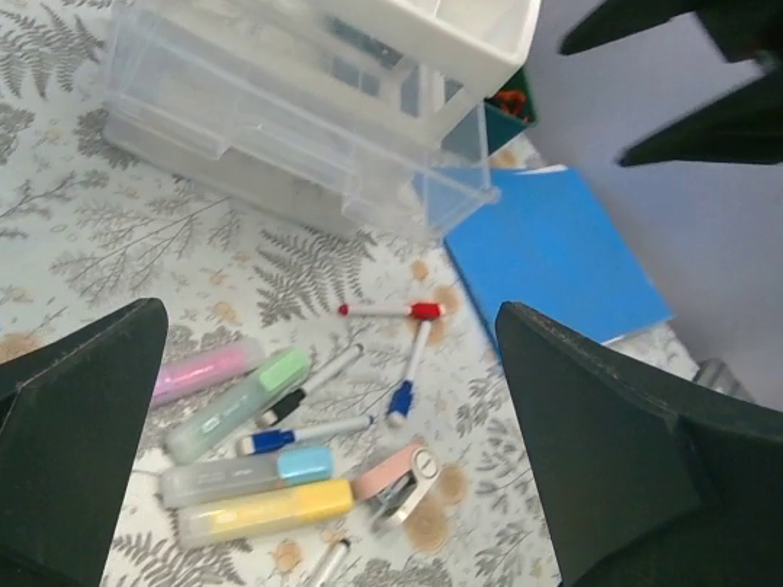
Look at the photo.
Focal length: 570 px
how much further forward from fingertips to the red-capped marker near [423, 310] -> About 20.5 cm
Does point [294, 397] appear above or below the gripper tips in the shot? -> Below
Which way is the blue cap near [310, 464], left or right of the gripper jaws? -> Left
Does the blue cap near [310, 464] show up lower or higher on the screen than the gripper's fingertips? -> Lower
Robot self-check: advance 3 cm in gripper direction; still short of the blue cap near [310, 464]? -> Yes
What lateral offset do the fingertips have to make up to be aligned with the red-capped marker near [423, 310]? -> 8.0 cm right
